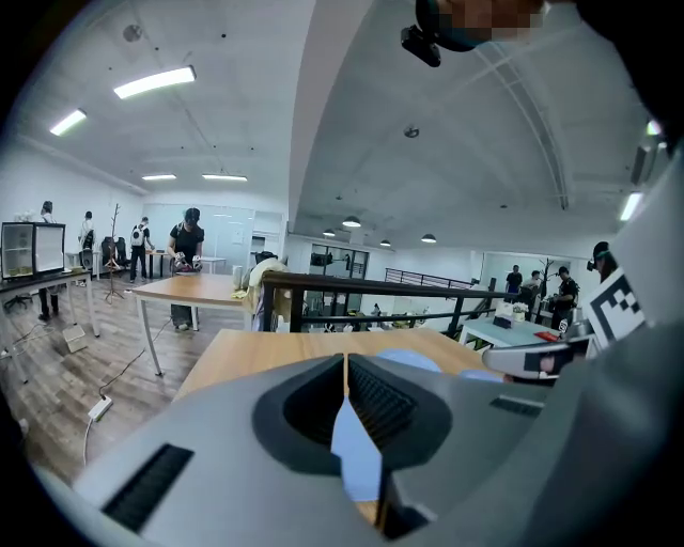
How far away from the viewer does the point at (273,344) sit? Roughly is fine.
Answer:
Roughly 58 centimetres
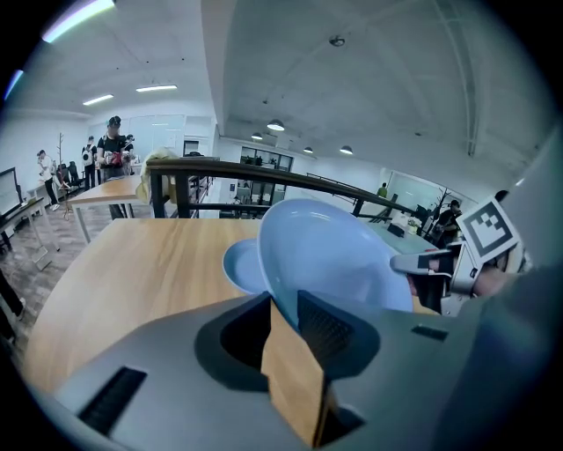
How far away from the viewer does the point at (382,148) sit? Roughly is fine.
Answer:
Roughly 390 centimetres
